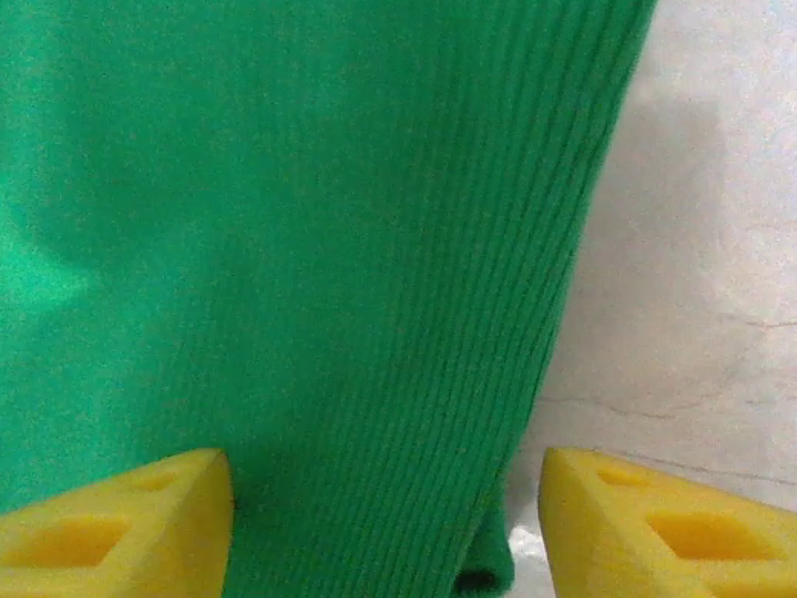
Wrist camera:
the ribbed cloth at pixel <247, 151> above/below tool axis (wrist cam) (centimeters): 4.3 up
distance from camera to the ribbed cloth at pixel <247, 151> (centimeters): 10.3
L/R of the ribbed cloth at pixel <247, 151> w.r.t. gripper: left
